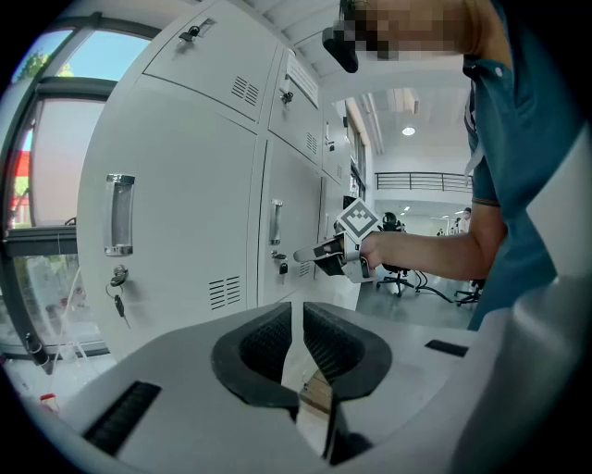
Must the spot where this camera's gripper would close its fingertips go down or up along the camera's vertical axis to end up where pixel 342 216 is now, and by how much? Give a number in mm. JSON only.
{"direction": "up", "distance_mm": 90}

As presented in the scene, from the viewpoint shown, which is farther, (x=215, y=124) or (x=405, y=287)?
(x=405, y=287)

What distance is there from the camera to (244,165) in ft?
0.86

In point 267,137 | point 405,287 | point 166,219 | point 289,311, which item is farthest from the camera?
point 405,287

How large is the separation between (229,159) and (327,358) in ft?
1.03

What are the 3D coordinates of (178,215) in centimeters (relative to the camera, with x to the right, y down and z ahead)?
(-18.0, -3.1, 17.6)

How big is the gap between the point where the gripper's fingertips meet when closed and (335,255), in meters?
0.20

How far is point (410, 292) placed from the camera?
1.74 m

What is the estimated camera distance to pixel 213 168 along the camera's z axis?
212mm

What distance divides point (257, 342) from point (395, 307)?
207.7 cm

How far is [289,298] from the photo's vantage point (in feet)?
1.40

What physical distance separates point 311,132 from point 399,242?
47.5 cm

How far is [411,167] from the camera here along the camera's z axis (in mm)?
4076

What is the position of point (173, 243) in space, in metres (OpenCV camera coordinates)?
(-0.187, 0.013, 0.174)

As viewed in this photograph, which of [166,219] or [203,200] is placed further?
[203,200]

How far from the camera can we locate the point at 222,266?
0.25 m

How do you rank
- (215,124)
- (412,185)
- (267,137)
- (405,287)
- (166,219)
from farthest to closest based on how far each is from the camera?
(412,185), (405,287), (267,137), (215,124), (166,219)

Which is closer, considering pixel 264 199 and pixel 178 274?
pixel 178 274

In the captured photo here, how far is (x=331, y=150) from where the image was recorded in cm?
53.6

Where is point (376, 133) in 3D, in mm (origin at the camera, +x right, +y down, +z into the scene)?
(2817, -3535, 3805)

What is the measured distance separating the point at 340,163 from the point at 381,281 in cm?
209.6

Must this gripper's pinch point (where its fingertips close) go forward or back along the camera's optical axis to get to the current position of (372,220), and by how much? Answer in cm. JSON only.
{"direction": "forward", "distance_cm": 12.9}

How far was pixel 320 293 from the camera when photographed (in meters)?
0.62

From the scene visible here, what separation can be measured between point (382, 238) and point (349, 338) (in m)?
0.23

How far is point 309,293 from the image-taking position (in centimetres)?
53.5

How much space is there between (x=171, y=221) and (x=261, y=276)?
0.741 feet

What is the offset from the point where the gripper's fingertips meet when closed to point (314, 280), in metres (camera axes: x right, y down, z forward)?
(0.073, 0.133, 0.456)
